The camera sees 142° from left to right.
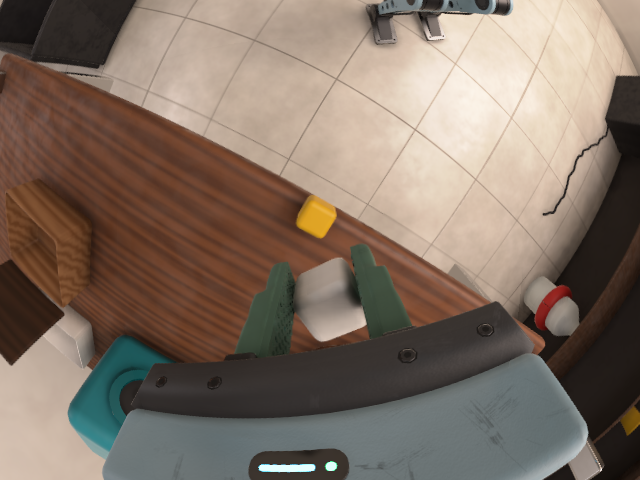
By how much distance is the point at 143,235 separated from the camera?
0.966 feet

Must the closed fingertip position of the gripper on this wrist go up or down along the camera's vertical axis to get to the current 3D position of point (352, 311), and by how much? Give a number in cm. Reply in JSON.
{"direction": "down", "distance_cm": 1.9}

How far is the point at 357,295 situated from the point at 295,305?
3.1cm

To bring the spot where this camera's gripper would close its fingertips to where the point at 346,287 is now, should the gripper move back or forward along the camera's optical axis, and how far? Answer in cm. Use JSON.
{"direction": "back", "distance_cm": 3.1}

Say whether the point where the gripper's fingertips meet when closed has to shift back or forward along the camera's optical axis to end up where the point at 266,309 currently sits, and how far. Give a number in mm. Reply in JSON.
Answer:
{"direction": "back", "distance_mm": 44}

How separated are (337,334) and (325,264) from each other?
0.039 m

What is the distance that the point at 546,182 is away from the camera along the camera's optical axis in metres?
1.011

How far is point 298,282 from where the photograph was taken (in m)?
0.141

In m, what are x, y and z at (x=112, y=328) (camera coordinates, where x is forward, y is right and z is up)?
(0.370, -0.406, -0.173)

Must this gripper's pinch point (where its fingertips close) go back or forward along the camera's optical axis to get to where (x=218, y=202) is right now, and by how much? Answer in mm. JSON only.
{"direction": "forward", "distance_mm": 127}

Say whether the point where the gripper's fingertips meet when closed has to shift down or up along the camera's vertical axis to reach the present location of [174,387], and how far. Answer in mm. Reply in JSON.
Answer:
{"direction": "down", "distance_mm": 26}

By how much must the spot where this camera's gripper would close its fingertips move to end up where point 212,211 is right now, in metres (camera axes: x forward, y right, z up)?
(0.131, -0.127, 0.050)

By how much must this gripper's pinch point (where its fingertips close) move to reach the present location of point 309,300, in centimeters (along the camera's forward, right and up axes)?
(-2.9, -0.7, -1.3)

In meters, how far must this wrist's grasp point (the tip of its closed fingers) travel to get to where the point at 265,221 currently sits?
0.155

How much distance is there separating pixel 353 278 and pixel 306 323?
3.5cm

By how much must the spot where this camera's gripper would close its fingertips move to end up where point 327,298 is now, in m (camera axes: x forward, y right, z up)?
(-0.031, 0.002, -0.011)

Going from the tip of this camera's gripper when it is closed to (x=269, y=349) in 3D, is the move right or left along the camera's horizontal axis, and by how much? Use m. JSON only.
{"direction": "left", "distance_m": 0.020}

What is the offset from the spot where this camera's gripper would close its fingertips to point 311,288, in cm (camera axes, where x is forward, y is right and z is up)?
(-2.4, -0.6, -0.8)

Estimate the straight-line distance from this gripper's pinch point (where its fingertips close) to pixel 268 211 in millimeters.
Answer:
152

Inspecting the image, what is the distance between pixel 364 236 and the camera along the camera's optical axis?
0.297 m
